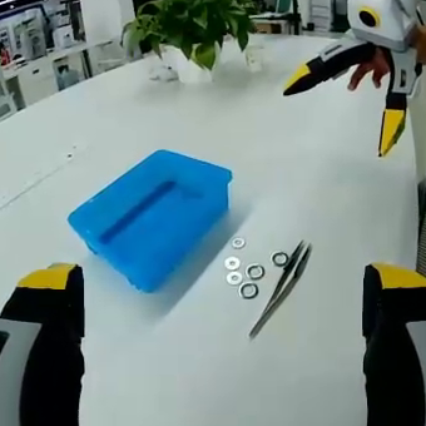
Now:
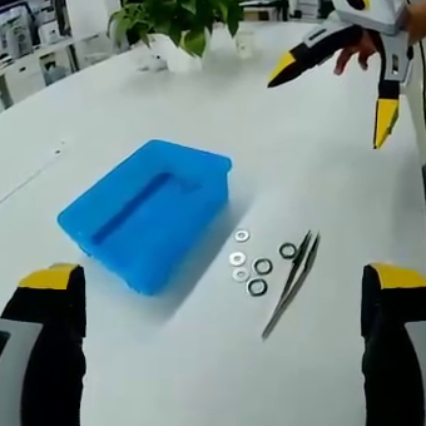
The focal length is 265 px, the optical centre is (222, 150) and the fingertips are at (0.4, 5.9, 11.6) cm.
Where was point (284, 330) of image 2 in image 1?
[272, 332]
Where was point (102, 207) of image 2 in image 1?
[110, 209]
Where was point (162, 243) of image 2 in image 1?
[163, 245]
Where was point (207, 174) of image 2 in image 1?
[209, 184]
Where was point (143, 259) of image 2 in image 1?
[145, 260]
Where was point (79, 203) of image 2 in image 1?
[89, 205]
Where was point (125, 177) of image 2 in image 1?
[133, 183]
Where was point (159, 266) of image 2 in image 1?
[161, 266]
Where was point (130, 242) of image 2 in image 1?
[135, 243]
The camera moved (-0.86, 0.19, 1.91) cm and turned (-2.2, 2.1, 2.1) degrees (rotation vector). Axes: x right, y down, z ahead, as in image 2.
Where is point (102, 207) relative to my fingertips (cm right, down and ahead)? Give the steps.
In image 1: (110, 209)
Lens distortion: too large to triangulate
Depth by eye ≈ 27.7 cm
Right of the camera ≈ -13.7 cm
Down from the camera ≈ 6.5 cm
From the fingertips = (right, down, depth) − fingertips = (-13.7, 6.5, 27.7) − (0.4, 5.9, 11.6) = (-14.1, 0.6, 16.1) cm
Between the fingers? no
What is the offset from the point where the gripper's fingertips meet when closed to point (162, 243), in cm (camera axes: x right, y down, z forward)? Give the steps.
In image 1: (163, 245)
Lens distortion: small
With the camera's turn undone = (163, 245) rotated by (2.2, -2.1, -2.1) degrees = (157, 237)
Parallax in y = 237 − 243 = -6 px, too small to triangulate
Depth by eye ≈ 20.5 cm
Right of the camera ≈ -4.9 cm
Down from the camera ≈ 7.7 cm
From the fingertips = (right, down, depth) − fingertips = (-4.9, 7.7, 20.5) − (0.4, 5.9, 11.6) = (-5.3, 1.8, 8.9) cm
Between the fingers? no
